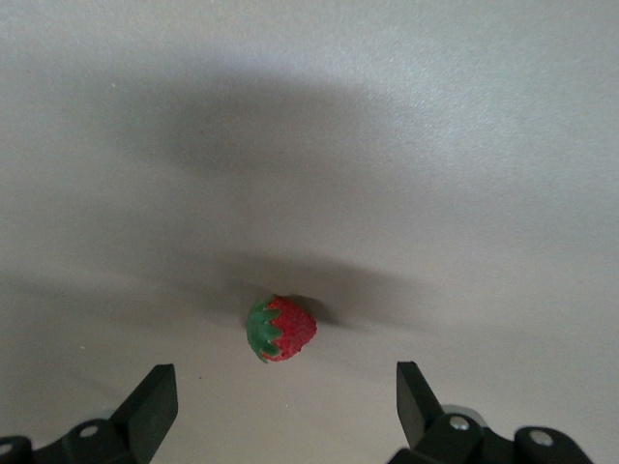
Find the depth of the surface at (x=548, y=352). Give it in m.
Close to 0.202 metres.
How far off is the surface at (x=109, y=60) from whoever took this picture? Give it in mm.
It's 165 millimetres away.
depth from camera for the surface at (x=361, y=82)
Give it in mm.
Somewhere near 163 millimetres.
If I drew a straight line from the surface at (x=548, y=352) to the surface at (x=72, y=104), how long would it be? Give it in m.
Looks like 0.273 metres.
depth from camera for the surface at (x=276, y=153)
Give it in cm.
About 17.6 centimetres.
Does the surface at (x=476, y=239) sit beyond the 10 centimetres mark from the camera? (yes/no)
yes
